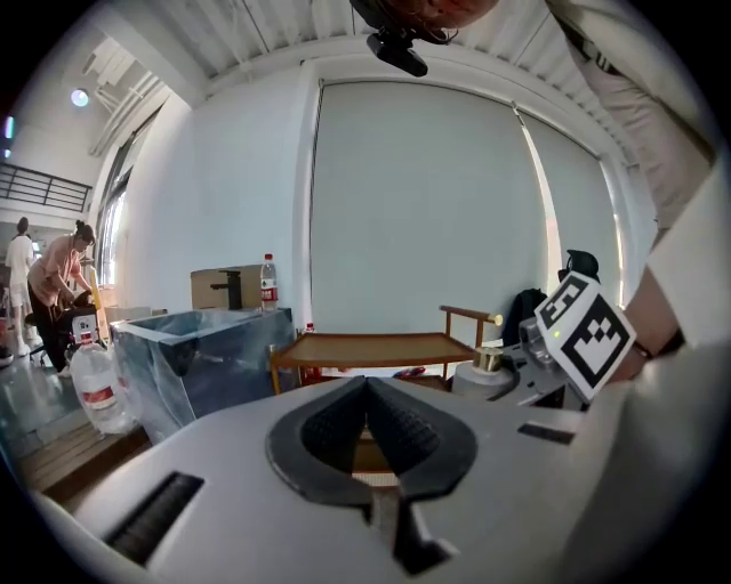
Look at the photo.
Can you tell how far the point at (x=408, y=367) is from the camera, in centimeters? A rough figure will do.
Approximately 92 centimeters.
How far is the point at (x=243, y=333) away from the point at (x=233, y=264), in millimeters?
My estimate is 564 millimeters.
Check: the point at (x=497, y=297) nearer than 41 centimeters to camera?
No
